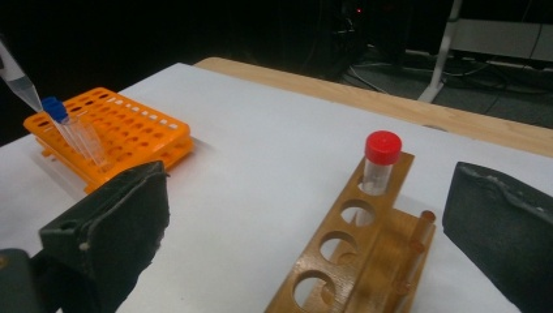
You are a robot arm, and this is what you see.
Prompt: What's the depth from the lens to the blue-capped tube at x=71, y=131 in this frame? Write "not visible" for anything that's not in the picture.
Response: Roughly 0.29 m from the viewpoint.

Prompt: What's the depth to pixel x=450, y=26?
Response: Depth: 1.38 m.

